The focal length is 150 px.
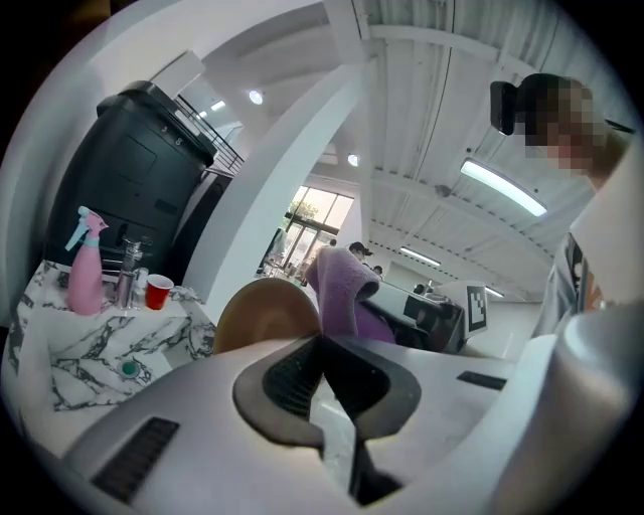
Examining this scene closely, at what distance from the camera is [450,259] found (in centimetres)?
320.3

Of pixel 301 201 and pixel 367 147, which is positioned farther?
pixel 301 201

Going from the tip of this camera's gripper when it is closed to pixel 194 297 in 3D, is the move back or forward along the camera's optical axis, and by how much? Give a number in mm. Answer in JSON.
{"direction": "forward", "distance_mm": 277}

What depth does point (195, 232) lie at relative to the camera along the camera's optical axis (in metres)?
0.741

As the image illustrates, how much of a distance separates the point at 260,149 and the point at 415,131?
176.5 centimetres

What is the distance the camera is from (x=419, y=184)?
1.971m

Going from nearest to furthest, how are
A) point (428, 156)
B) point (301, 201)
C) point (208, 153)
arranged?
point (208, 153), point (428, 156), point (301, 201)

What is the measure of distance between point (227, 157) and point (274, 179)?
5168mm

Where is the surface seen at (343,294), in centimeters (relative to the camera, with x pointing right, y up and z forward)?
(1.5, -2.4, 9.7)

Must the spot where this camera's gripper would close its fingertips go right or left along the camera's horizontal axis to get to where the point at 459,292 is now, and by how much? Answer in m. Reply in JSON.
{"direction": "right", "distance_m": 0.144}

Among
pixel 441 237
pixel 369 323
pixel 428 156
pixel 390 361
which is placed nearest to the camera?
pixel 390 361

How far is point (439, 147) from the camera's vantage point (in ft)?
4.166

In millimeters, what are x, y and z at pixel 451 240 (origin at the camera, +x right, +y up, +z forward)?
(2907, 375, 2780)

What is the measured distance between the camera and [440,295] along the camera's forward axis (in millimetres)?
151

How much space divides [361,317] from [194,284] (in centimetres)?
71.0

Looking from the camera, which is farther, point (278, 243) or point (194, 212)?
point (278, 243)

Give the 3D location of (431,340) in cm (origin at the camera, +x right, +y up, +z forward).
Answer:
(11.4, -8.5, 12.5)

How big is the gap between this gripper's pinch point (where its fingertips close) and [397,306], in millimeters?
67

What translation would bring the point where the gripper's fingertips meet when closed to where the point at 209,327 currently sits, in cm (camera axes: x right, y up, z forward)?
(-29.9, -13.0, 21.9)

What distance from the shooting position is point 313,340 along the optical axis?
0.310ft

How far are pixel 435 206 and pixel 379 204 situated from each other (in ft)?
3.751

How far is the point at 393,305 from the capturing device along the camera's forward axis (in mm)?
129

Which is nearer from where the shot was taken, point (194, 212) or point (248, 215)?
point (248, 215)

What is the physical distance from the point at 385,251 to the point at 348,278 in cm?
459.4

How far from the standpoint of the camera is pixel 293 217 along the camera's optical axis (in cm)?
521.6

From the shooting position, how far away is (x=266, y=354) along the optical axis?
0.071 metres

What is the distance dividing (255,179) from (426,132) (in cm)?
190.6
